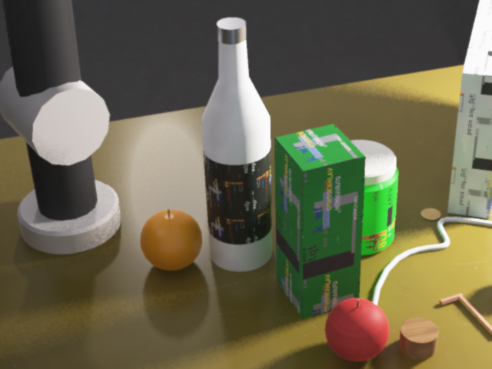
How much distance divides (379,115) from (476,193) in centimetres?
27.9

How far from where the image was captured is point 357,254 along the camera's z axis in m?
1.040

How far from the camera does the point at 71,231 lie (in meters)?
1.152

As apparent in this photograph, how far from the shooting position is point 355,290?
106.8 cm

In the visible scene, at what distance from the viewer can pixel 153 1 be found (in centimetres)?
360.8

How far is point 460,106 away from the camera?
113.1cm

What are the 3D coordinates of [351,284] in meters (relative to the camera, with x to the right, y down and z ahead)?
(0.117, 0.111, 1.061)

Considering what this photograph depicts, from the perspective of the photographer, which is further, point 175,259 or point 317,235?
point 175,259

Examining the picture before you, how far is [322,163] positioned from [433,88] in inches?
23.14

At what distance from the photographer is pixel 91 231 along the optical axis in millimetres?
1161

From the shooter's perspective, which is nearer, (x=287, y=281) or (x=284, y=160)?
(x=284, y=160)

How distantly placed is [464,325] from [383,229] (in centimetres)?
15.4

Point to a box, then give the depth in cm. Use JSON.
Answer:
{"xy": [318, 217], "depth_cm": 99.1}

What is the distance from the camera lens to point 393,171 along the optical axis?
3.638 feet

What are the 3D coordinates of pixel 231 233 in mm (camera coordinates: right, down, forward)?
(-17, 56, 1103)

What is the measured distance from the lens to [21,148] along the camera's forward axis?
1.382 metres

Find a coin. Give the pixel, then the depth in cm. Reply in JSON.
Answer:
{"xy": [430, 214], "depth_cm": 121.3}

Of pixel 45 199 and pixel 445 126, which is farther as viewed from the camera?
pixel 445 126

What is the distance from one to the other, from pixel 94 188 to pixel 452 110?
56.8 cm
